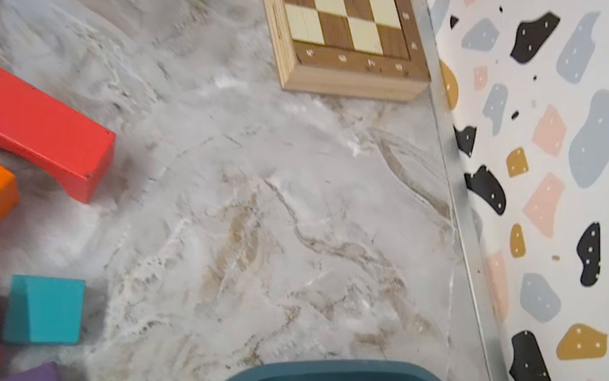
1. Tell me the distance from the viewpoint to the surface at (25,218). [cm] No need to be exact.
24
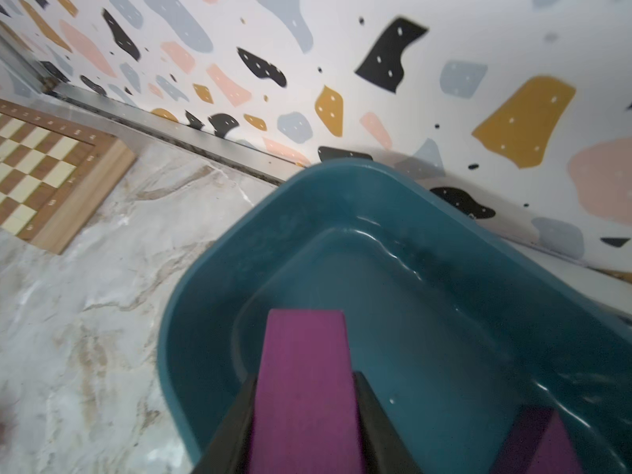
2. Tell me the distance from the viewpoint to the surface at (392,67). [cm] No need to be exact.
16
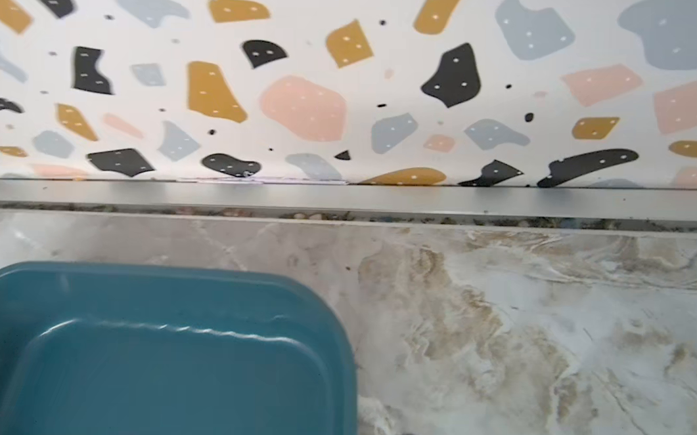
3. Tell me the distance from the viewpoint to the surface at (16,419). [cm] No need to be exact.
25
